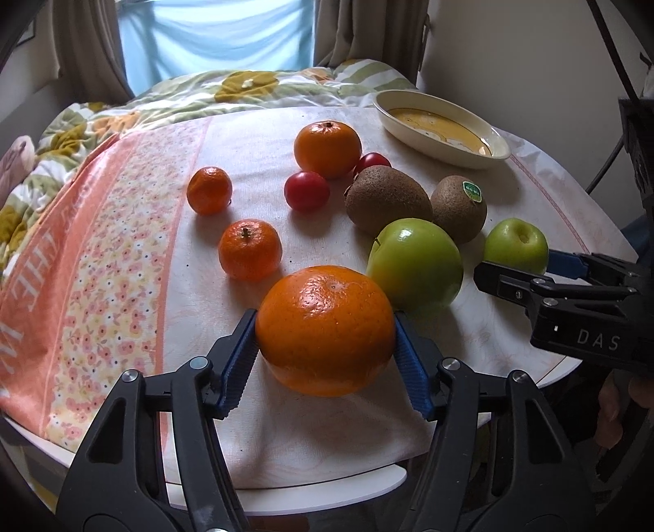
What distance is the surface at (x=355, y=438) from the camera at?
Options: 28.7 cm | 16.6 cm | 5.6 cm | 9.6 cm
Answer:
9.6 cm
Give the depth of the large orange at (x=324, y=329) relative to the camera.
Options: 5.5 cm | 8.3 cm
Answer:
8.3 cm
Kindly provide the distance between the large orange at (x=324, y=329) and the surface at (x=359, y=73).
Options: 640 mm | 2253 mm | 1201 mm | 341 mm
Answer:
1201 mm
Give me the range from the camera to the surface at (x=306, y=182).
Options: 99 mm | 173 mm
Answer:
173 mm
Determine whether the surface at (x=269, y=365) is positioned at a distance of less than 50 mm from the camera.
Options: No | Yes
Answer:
No
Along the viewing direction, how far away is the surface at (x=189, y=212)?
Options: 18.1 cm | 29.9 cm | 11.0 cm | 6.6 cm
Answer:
18.1 cm
